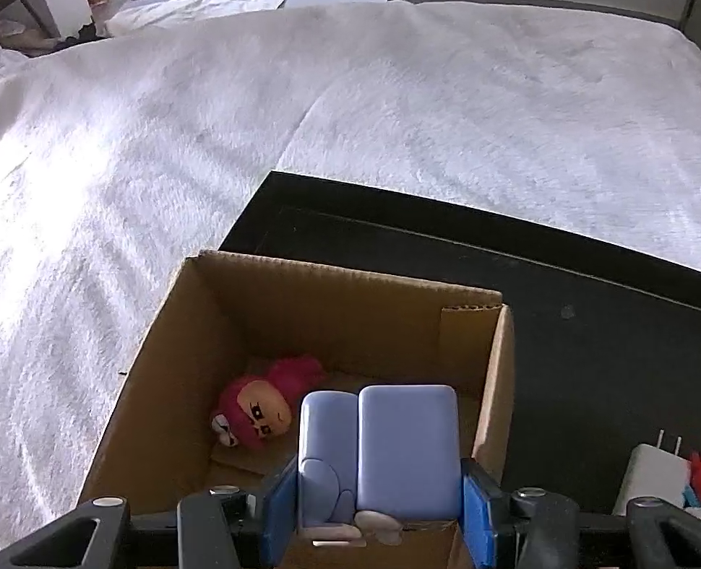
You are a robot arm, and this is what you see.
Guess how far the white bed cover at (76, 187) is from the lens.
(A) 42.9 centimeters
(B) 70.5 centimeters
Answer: (A) 42.9 centimeters
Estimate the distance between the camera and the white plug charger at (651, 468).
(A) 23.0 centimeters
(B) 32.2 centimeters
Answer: (A) 23.0 centimeters
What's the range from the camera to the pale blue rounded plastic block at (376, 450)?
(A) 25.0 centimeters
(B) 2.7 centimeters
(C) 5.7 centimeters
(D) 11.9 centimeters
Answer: (D) 11.9 centimeters
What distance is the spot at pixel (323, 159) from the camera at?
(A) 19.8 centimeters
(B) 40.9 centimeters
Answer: (B) 40.9 centimeters
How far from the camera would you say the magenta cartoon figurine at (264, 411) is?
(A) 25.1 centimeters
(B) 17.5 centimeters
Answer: (A) 25.1 centimeters
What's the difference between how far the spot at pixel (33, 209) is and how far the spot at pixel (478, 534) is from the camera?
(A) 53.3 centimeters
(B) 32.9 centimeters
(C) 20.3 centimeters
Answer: (B) 32.9 centimeters
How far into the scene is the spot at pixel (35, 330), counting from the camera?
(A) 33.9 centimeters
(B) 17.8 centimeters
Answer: (A) 33.9 centimeters
